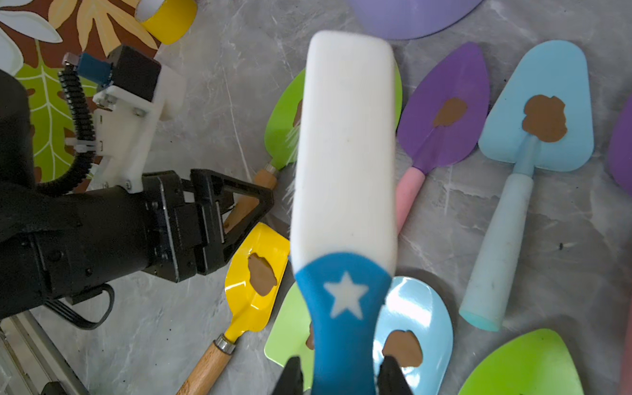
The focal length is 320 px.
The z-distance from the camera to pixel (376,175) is 10.0 centimeters.
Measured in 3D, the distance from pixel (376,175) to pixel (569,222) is 19.0 centimeters.
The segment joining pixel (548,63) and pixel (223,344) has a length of 34.6 centimeters.
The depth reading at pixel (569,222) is 20.8 centimeters.
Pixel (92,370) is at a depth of 40.5 centimeters.
